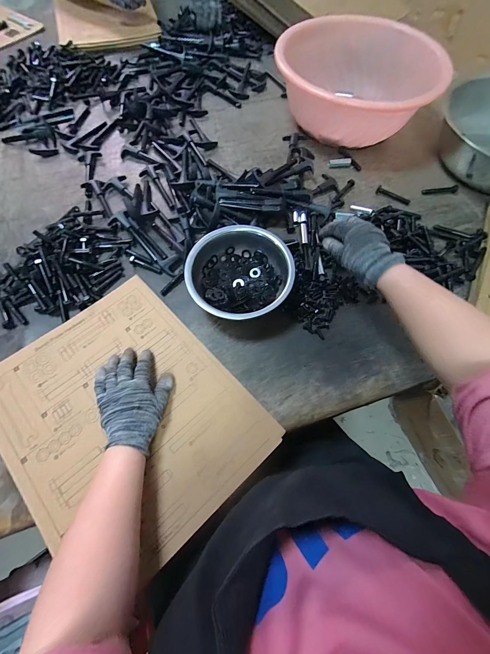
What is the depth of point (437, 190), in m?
0.607
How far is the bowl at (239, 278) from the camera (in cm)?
46.6
